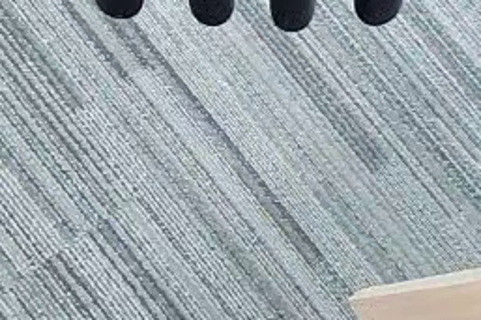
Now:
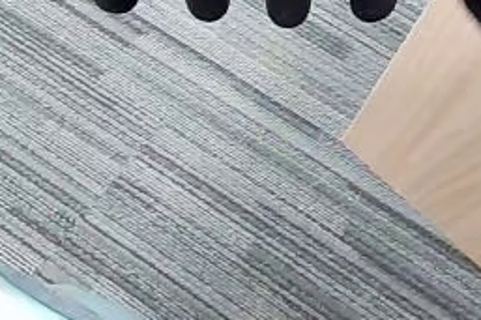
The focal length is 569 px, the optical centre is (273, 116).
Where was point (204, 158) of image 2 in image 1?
[173, 257]
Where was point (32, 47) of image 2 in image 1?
[2, 44]
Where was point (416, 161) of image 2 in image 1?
out of view
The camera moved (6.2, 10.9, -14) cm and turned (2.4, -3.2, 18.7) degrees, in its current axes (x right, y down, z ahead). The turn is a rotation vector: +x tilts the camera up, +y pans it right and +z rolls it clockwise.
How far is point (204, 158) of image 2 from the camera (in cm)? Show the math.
Match in image 1: (173, 257)
Lens distortion: small
Without the rotation = (173, 257) rotated by (-2.4, 3.2, -18.7) degrees = (258, 301)
Parallax in y = 301 - 158 = 143 px
Pixels from centre = 301 - 116 = 185 px
Depth = (focal length * move down - pixels from centre * move ahead) / parallax = (569 * 10.9 - 185 * (-14)) / 143 = (6202.1 - (-2590)) / 143 = 8792.1 / 143 = 61.5 cm
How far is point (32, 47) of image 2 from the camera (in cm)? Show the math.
Match in image 1: (2, 44)
Lens distortion: small
Without the rotation = (2, 44) rotated by (-2.4, 3.2, -18.7) degrees = (35, 152)
Parallax in y = 152 - 47 = 105 px
Pixels from centre = 152 - 116 = 36 px
Depth = (focal length * move down - pixels from centre * move ahead) / parallax = (569 * 10.9 - 36 * (-14)) / 105 = (6202.1 - (-504)) / 105 = 6706.1 / 105 = 63.9 cm
